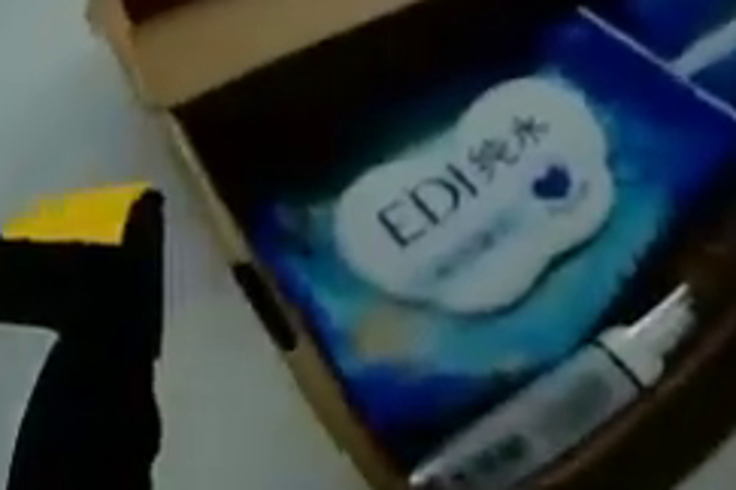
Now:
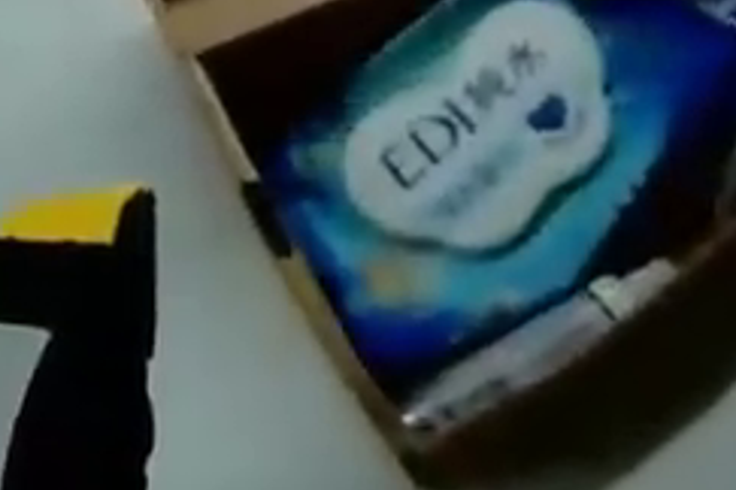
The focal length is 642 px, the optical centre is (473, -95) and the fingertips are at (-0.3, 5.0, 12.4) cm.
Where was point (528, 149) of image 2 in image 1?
[532, 216]
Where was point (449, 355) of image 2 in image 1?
[453, 419]
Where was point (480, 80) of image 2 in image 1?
[483, 148]
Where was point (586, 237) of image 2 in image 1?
[590, 305]
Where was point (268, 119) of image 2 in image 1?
[252, 174]
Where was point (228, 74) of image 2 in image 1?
[204, 128]
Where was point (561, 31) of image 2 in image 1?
[564, 104]
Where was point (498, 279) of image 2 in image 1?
[500, 343]
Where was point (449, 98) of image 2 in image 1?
[452, 163]
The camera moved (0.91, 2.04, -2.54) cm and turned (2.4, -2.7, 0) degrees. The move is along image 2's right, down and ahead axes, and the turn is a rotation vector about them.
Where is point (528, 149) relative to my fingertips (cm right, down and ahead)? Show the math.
In image 1: (532, 216)
Lens distortion: too large to triangulate
Estimated depth ~ 22.7 cm
Right of the camera ~ 2.1 cm
Down from the camera ~ 9.1 cm
Offset = (right, down, depth) - fingertips = (2.1, 9.1, 22.7) - (-0.3, 5.0, 12.4) = (2.4, 4.1, 10.3) cm
If I closed now, would that point be between the fingertips? no
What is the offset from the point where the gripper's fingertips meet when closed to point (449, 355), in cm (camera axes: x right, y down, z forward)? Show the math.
In image 1: (453, 419)
Lens distortion: too large to triangulate
Estimated depth ~ 17.1 cm
Right of the camera ~ -0.8 cm
Down from the camera ~ 14.6 cm
Offset = (right, down, depth) - fingertips = (-0.8, 14.6, 17.1) - (-0.3, 5.0, 12.4) = (-0.5, 9.6, 4.7) cm
If I closed now, would that point be between the fingertips? no
